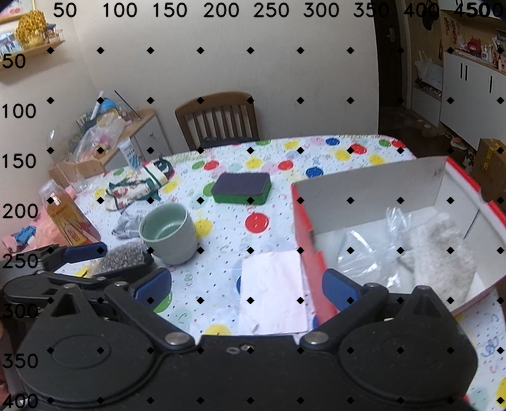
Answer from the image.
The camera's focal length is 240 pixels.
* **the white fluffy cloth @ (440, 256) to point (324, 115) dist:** 44.1 in
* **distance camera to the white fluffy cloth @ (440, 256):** 8.2 in
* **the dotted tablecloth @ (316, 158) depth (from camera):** 19.7 in
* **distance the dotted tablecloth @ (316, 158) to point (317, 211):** 9.0 in
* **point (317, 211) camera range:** 12.5 in
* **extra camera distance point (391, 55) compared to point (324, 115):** 29.0 in
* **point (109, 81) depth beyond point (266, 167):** 19.5 in
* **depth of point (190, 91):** 42.9 in
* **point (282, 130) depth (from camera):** 48.2 in
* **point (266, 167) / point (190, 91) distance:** 34.0 in
